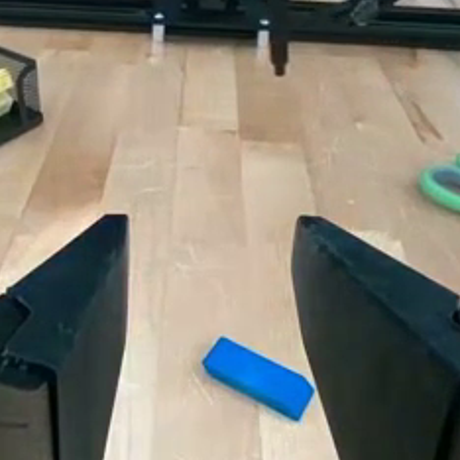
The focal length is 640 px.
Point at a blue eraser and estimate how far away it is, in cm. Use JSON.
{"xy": [260, 378], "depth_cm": 29.4}
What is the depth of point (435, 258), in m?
0.376
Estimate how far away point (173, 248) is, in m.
0.378
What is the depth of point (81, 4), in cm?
69.2
